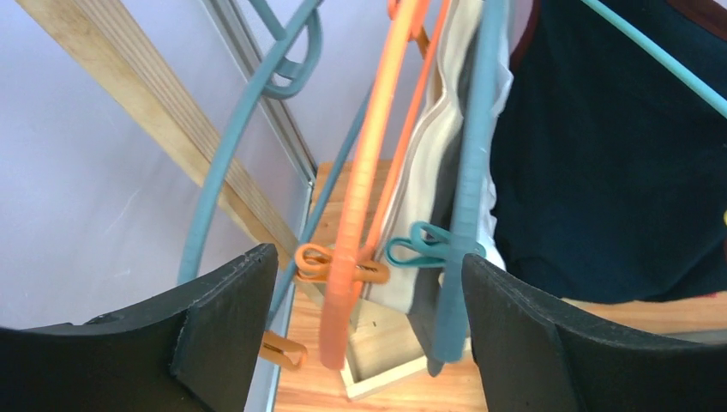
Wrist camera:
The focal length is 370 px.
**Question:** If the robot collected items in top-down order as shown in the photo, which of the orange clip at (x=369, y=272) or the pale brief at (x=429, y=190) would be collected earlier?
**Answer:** the pale brief

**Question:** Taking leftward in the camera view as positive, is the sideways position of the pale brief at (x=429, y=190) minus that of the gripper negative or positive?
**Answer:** negative

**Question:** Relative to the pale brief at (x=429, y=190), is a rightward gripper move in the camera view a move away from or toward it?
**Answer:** toward

